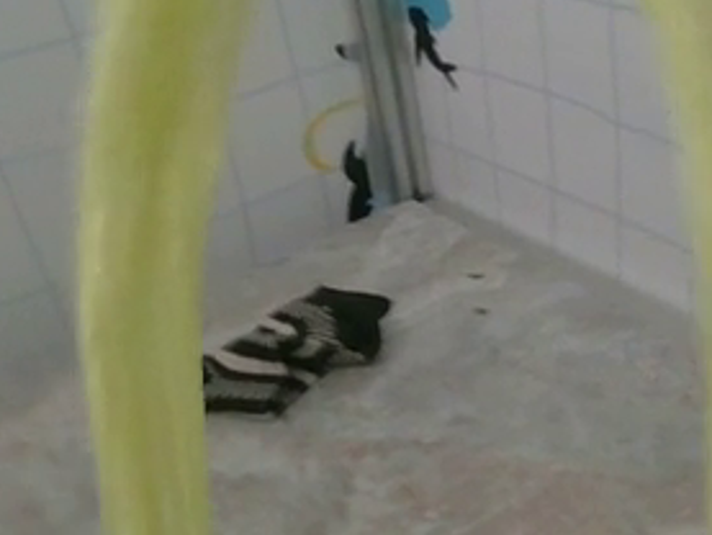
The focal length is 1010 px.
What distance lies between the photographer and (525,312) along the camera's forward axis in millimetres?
685

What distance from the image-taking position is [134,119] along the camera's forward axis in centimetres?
7.5

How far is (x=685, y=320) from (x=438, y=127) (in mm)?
318

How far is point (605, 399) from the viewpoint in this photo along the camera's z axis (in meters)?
0.581

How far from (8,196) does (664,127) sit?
48.0 centimetres

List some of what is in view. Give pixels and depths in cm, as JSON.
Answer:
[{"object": "striped black-and-white sock", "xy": [289, 345], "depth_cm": 65.6}]

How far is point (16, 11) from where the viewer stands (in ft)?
2.432

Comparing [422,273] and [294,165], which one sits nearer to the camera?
[422,273]

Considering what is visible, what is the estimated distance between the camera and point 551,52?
703 mm

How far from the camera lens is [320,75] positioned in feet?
2.872

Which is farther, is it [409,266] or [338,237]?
[338,237]

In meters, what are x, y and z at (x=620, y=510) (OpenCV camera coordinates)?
(0.135, 0.124, 0.497)

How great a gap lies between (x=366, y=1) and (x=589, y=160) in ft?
0.838

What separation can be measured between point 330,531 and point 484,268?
11.17 inches

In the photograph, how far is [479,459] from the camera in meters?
0.558

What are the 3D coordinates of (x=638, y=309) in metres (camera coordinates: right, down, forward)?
(0.189, 0.028, 0.660)

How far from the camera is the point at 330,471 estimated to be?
57.3 cm

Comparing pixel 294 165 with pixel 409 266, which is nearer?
pixel 409 266
